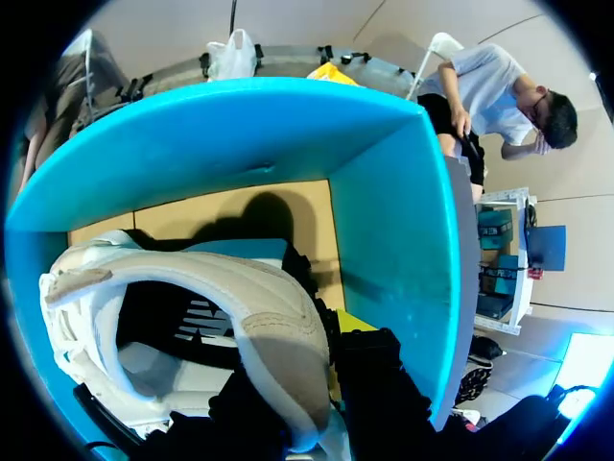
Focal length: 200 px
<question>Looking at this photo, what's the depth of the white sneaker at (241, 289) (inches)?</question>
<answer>2.8 inches</answer>
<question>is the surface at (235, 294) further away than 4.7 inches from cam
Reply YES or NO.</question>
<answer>NO</answer>
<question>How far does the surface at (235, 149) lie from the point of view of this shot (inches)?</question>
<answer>3.9 inches</answer>
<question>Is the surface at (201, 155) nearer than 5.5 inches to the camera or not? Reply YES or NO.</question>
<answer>YES</answer>
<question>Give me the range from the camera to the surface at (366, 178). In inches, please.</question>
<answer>5.5 inches</answer>
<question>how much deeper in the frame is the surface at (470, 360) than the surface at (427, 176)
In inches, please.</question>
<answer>30.5 inches</answer>
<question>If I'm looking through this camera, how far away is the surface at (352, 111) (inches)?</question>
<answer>3.1 inches</answer>
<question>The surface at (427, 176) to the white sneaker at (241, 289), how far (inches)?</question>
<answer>3.9 inches</answer>
